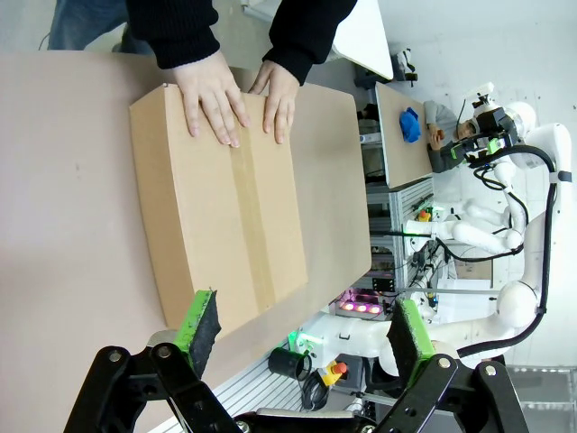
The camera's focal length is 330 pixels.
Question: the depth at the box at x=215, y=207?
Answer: about 44.2 centimetres

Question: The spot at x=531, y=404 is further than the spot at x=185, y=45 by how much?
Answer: about 207.8 centimetres

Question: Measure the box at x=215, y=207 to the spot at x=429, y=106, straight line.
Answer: about 257.0 centimetres

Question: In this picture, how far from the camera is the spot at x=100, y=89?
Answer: about 39.2 centimetres

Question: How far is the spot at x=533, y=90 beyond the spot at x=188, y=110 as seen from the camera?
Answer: about 184.3 centimetres

